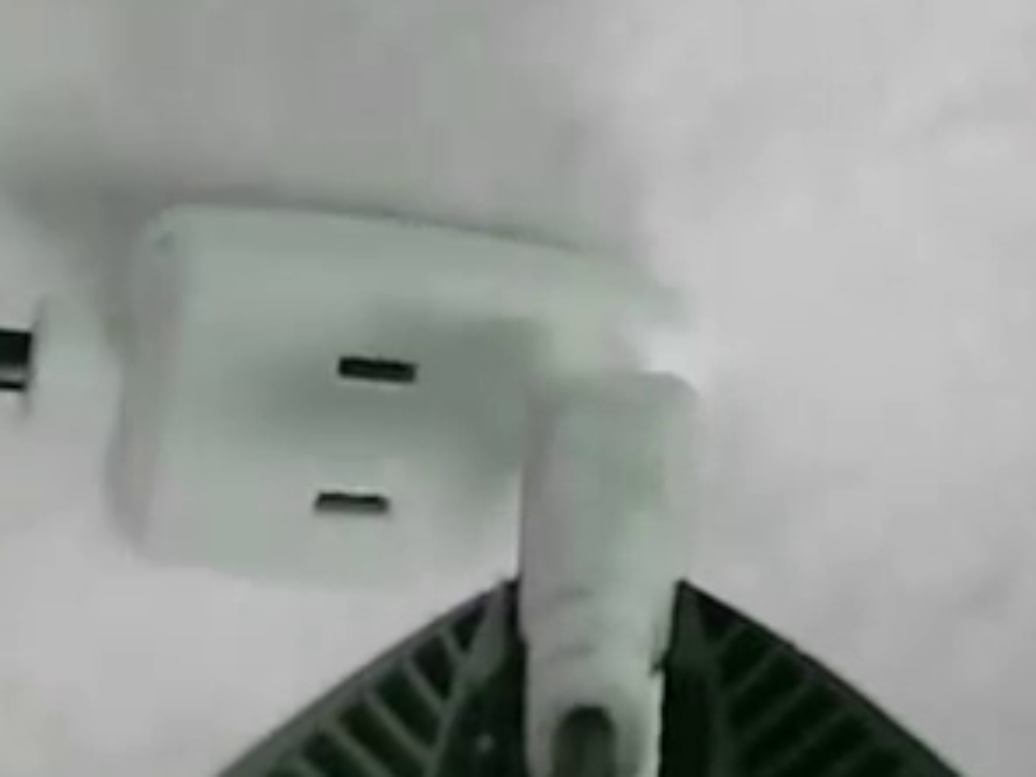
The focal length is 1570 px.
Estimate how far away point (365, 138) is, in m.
0.15
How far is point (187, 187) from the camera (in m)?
0.15
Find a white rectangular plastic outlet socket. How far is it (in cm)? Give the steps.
Pixel: (334, 369)
Edge pixels: (379, 580), (411, 224)
Span in the image = √((411 - 379)² + (580 - 224)²) = 357 px
Physical span ≈ 3.8 cm
Distance from the camera = focal length · physical span / span in the image = 1570 · 3.8 / 357 = 16.7 cm
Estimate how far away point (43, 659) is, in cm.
16.1
